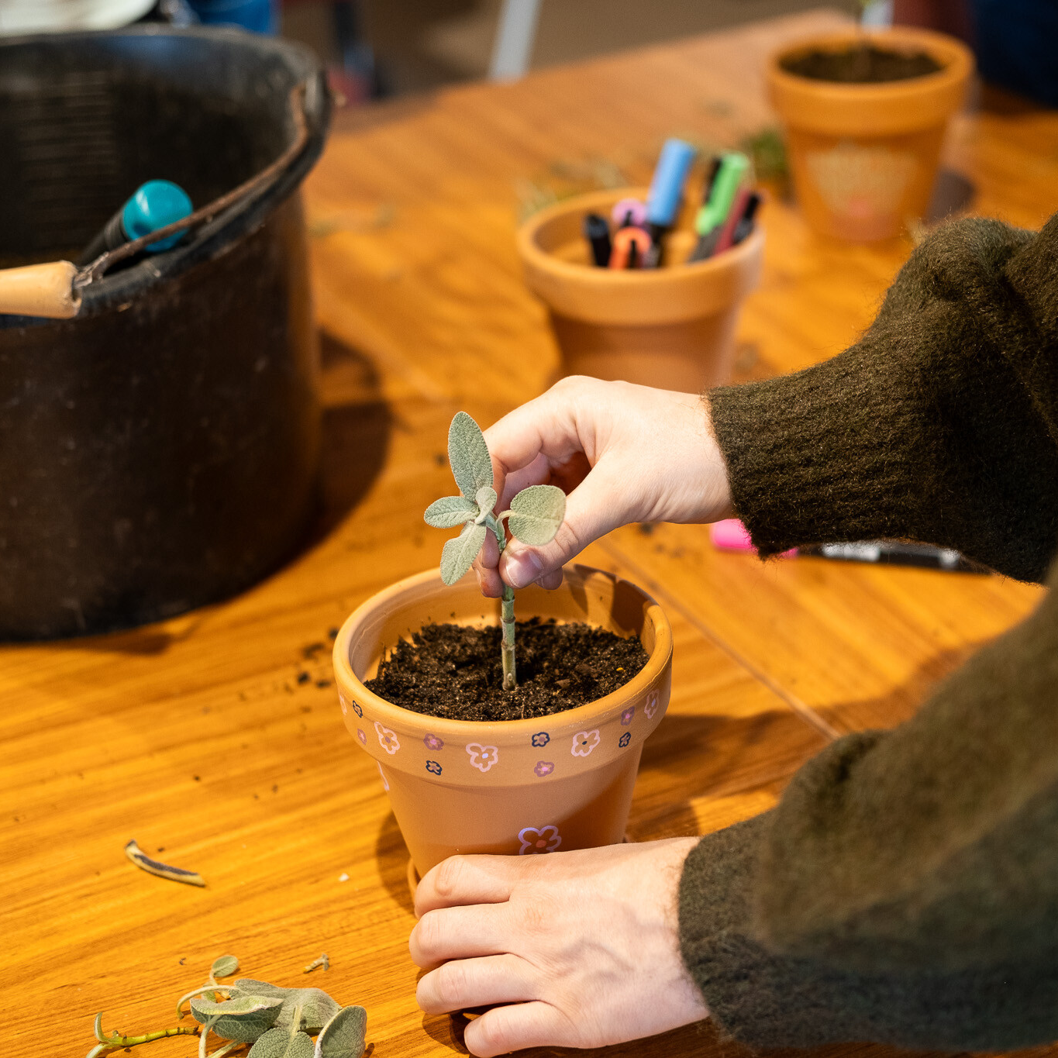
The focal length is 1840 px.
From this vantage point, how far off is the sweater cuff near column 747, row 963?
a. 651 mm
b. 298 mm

a.

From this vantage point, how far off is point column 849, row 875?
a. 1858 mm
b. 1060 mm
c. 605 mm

c.

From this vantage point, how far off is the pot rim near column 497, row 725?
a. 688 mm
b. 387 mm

a.

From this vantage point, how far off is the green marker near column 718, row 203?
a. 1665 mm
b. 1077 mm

b.

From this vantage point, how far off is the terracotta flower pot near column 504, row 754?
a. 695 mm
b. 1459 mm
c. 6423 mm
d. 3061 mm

a.

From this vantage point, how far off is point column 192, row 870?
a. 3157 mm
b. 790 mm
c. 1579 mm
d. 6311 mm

b.

